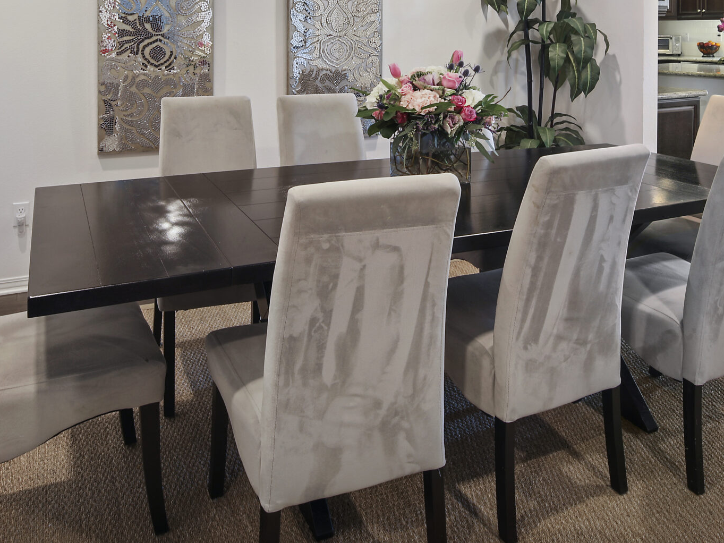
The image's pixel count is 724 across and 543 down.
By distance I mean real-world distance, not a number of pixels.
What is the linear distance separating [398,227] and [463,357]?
673 mm

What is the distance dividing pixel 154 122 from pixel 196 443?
2093 millimetres

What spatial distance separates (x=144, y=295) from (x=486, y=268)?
64.8 inches

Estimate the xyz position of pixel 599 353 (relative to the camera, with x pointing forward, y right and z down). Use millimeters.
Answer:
(2081, 612, 208)

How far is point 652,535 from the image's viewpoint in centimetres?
208

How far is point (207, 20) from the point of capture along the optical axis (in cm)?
410

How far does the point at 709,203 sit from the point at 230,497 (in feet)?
4.93

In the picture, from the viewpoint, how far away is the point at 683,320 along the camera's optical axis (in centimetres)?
221

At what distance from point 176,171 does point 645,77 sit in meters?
2.91

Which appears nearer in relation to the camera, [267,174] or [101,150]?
[267,174]

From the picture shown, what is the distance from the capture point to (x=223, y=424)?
219 centimetres

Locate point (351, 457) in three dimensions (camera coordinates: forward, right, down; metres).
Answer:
(1.70, -0.02, 0.38)

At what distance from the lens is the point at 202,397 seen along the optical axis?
2.90 meters

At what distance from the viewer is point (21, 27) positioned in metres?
3.84

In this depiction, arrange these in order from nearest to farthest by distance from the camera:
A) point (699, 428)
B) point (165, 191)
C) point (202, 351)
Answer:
point (699, 428), point (165, 191), point (202, 351)

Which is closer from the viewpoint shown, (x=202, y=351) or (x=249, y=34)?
(x=202, y=351)

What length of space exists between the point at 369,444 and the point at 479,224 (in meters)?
0.73

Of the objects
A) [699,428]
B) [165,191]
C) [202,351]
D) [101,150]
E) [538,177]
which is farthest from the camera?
[101,150]

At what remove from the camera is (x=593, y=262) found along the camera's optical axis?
1951 millimetres

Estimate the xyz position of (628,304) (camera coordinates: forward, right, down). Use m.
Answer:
(2.37, 0.78, 0.10)

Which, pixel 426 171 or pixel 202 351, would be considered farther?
pixel 202 351

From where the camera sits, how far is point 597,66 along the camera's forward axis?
4797 mm

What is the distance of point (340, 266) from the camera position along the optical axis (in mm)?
1523
